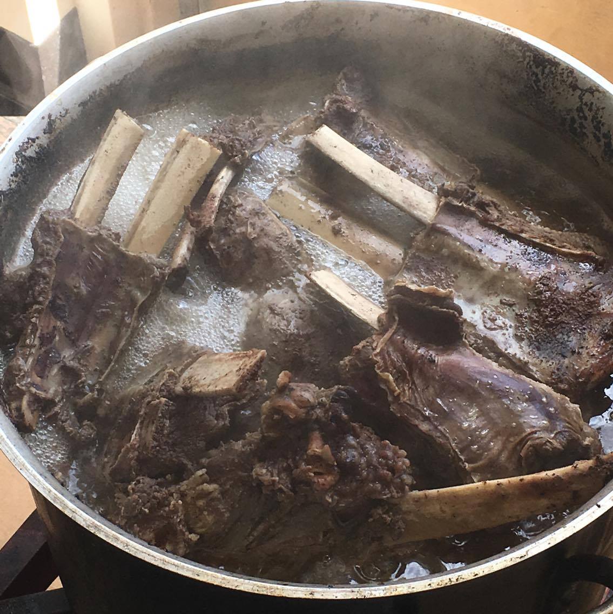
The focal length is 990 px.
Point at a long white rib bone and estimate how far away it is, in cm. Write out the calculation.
Position in the image: (335, 226)
Edges: (275, 188), (401, 266)
Apparent span = sqrt((401 - 275)^2 + (266 - 188)^2) = 148 px
True span: about 10.8 cm
Distance from the camera = focal length * true span / apparent span = 990 * 10.8 / 148 = 72.2 cm
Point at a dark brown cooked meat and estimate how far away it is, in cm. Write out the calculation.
Position in the image: (278, 487)
Edges: (140, 536), (391, 445)
Apparent span = sqrt((391 - 140)^2 + (536 - 445)^2) = 267 px
True span: about 15.3 cm
Distance from the camera = focal length * true span / apparent span = 990 * 15.3 / 267 = 56.7 cm
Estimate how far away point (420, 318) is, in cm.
60.2
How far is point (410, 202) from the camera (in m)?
0.702
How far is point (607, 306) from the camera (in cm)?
64.3
